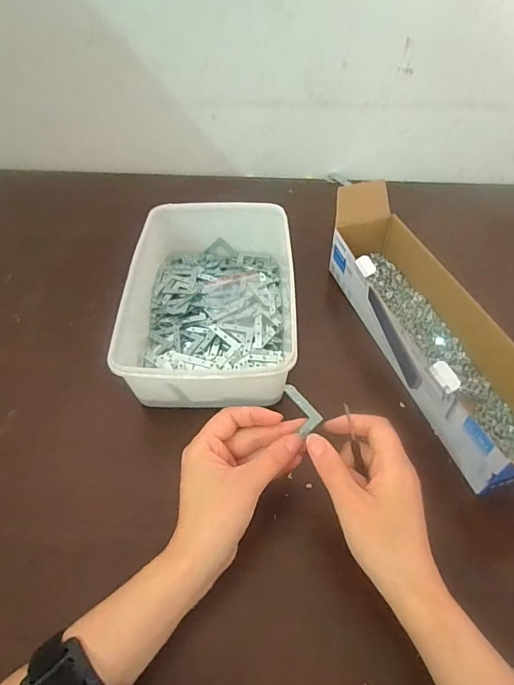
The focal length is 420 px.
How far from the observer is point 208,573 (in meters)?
0.29

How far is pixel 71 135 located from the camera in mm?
857

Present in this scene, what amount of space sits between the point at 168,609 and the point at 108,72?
74.2 cm

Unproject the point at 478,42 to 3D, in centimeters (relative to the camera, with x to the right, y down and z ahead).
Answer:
(31.0, -42.1, 59.1)

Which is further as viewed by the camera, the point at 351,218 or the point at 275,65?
the point at 275,65

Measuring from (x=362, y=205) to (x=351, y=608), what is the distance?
44.1cm

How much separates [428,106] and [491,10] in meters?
0.13

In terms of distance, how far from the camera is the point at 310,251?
2.385 feet

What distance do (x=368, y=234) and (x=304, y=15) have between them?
322 millimetres

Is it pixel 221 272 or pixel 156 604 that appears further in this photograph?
pixel 221 272

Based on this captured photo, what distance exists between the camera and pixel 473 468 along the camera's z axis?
36.4 cm

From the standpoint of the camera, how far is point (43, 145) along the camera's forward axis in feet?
2.85

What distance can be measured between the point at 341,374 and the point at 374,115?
0.42 metres

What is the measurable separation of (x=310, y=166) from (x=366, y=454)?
579mm

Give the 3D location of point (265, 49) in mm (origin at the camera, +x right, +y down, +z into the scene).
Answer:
(13, -430, 621)

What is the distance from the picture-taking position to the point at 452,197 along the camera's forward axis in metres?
0.72

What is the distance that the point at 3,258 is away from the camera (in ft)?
1.97

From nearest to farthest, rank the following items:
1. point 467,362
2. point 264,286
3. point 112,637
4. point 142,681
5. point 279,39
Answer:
point 112,637
point 142,681
point 467,362
point 264,286
point 279,39

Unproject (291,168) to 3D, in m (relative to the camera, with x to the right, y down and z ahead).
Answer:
(0.061, -0.310, 0.750)

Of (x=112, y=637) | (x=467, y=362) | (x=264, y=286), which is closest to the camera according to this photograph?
(x=112, y=637)

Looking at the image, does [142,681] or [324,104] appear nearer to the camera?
[142,681]

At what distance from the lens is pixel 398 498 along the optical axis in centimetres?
28.3

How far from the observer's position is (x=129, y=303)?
0.44 meters
